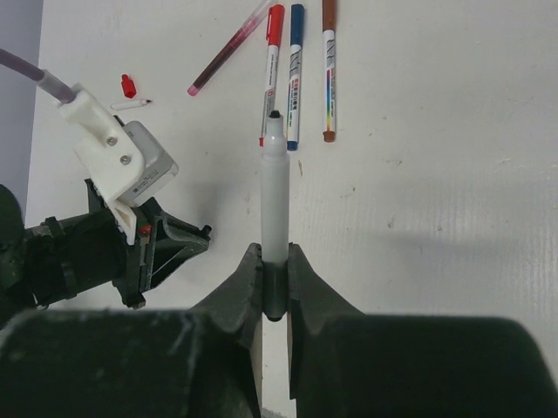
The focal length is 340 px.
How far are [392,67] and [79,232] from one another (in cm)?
27.4

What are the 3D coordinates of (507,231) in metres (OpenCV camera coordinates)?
(0.153, 0.013, 0.226)

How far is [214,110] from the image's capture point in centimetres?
38.4

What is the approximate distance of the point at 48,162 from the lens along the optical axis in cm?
61.0

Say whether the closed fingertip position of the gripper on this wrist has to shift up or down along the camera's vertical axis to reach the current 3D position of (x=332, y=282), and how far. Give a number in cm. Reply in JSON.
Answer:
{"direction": "down", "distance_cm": 4.4}

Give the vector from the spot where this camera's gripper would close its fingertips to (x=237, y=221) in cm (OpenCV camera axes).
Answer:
(-4.3, -0.7, 20.7)

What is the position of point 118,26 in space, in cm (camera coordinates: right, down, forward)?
(-24.5, -27.9, 50.7)

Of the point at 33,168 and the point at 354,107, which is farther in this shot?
the point at 33,168

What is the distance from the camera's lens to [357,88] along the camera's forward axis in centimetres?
29.0

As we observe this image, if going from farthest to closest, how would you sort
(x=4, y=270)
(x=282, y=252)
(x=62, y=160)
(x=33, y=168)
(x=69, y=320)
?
(x=33, y=168) > (x=62, y=160) > (x=4, y=270) > (x=282, y=252) > (x=69, y=320)

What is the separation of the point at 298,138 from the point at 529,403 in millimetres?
303

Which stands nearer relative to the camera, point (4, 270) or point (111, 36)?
point (4, 270)

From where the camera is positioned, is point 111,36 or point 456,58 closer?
point 456,58

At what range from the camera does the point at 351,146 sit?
0.955 feet

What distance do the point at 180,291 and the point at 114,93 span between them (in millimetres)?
315

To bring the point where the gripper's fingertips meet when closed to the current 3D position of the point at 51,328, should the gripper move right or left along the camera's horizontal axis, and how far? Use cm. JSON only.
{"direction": "left", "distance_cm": 2.1}

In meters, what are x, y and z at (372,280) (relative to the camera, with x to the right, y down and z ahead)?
(0.075, 0.056, 0.275)

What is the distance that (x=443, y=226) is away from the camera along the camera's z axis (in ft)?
0.81

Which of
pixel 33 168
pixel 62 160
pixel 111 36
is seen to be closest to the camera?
pixel 111 36

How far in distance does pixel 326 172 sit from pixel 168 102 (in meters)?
0.24

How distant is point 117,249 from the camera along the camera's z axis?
26.0 centimetres

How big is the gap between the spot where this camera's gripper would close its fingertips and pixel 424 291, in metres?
0.16

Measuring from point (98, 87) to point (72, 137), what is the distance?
0.338 ft

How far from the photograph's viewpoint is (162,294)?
16.35 inches

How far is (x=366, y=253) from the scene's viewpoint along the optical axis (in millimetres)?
279

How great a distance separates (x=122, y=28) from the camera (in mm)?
499

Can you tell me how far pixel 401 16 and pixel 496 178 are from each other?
15.1 centimetres
